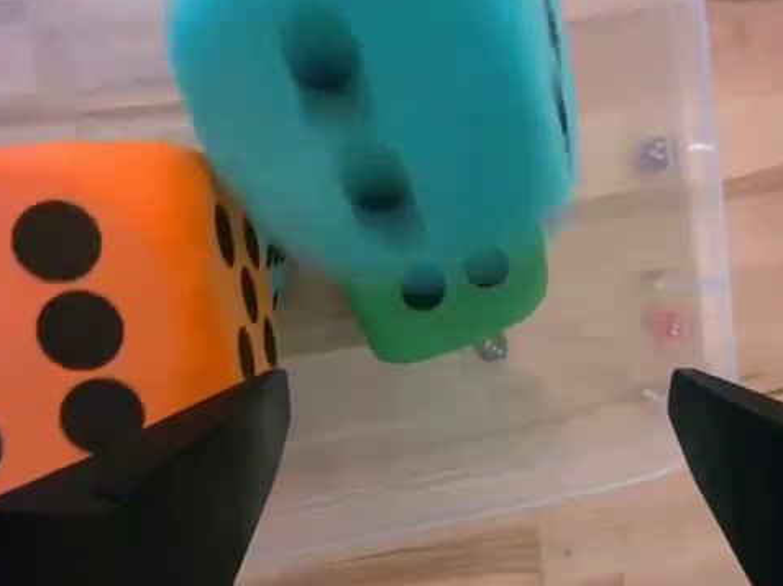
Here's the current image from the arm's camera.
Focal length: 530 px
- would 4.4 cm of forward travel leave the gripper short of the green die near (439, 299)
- yes
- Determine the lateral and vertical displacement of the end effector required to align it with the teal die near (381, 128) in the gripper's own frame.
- 2.0 cm to the left, 5.1 cm up
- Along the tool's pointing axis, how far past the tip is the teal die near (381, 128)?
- about 1.0 cm
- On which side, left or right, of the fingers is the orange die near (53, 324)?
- left
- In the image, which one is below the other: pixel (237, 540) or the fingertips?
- pixel (237, 540)
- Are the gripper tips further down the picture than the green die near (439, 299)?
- yes
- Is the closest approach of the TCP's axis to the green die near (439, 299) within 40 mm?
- yes
